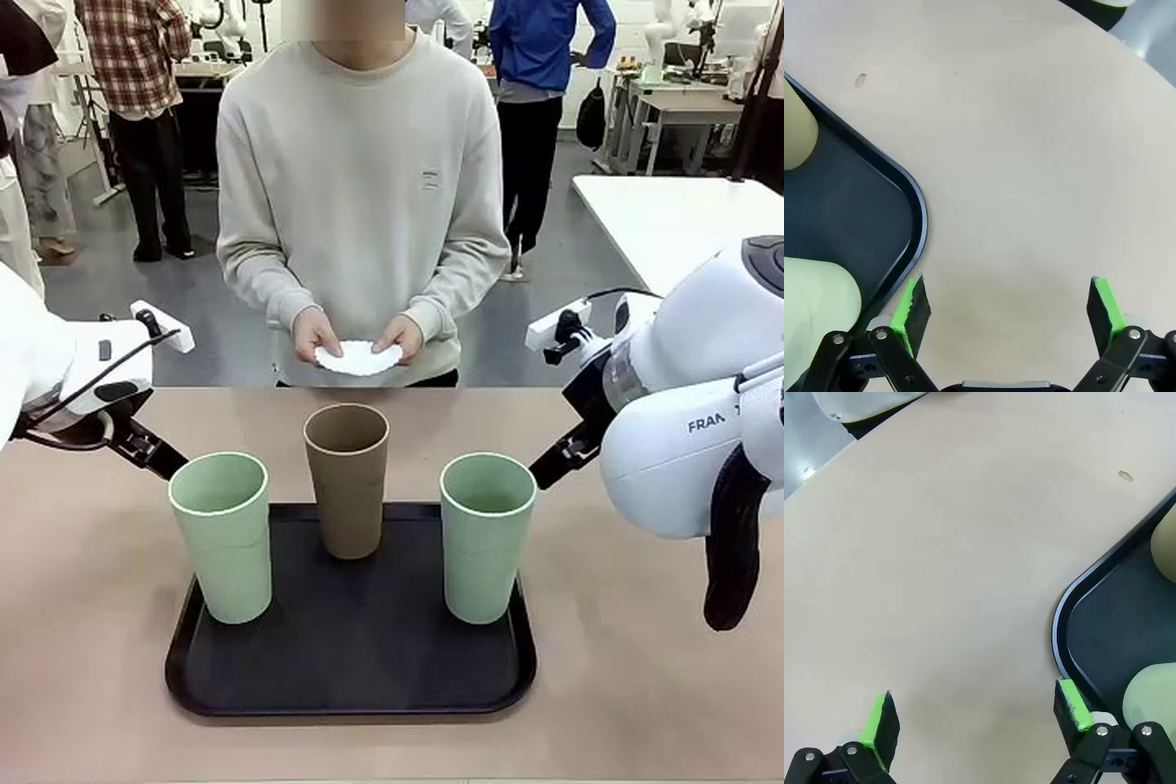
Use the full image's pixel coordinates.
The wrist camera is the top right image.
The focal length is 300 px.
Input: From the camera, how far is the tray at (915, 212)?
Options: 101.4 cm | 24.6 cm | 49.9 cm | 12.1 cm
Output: 24.6 cm
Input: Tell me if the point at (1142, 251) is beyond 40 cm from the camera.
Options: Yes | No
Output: No
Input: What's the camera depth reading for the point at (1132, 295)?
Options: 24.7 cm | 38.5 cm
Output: 24.7 cm
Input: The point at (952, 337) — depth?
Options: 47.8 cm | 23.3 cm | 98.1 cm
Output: 23.3 cm
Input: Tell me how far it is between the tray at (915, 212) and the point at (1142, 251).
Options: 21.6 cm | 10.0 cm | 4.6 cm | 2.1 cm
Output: 21.6 cm
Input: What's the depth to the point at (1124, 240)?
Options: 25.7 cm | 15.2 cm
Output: 25.7 cm
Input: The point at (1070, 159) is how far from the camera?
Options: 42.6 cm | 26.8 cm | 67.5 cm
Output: 26.8 cm
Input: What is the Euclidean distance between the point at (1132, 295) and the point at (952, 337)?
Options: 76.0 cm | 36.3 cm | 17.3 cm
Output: 17.3 cm
